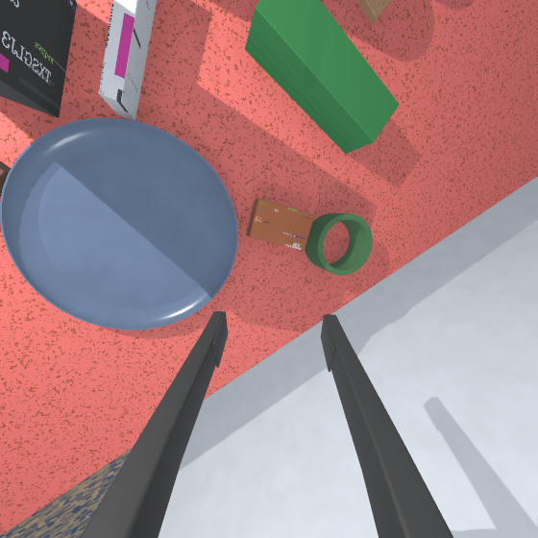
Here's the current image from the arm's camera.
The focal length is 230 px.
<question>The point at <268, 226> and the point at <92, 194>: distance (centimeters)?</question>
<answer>21.9</answer>
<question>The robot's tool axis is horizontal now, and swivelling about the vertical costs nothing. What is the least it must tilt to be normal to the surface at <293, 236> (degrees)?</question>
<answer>90</answer>
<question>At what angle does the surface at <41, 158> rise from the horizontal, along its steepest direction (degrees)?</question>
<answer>35</answer>
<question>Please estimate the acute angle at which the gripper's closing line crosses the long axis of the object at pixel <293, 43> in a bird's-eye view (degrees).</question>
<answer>35</answer>
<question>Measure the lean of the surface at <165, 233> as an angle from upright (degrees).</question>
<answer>90</answer>
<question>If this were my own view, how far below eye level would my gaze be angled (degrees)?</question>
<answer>69</answer>
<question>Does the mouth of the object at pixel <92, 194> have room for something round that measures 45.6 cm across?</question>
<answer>Nope</answer>
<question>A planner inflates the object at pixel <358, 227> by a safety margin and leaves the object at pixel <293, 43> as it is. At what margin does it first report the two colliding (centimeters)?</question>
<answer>9.1</answer>
